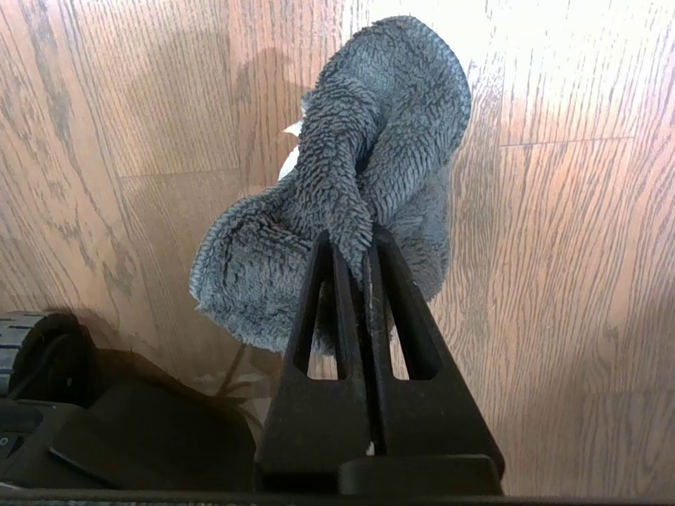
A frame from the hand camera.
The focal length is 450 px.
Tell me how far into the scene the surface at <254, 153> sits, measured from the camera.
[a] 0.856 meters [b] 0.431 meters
[b] 0.431 meters
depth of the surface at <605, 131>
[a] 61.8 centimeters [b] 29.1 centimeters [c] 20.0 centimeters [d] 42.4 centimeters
[d] 42.4 centimeters
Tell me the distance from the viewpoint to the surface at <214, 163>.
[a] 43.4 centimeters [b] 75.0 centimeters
[a] 43.4 centimeters
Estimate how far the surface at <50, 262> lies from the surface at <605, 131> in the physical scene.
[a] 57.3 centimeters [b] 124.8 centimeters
[a] 57.3 centimeters
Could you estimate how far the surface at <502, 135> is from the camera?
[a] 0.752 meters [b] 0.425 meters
[b] 0.425 meters
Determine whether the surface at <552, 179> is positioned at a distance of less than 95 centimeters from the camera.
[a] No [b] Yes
[b] Yes
